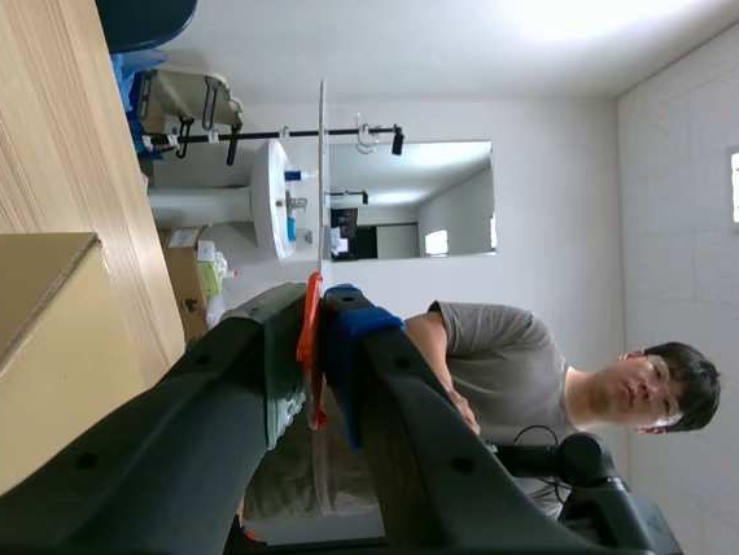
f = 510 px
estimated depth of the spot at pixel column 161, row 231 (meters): 2.15
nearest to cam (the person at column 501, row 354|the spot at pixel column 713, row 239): person at column 501, row 354
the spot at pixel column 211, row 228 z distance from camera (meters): 2.29
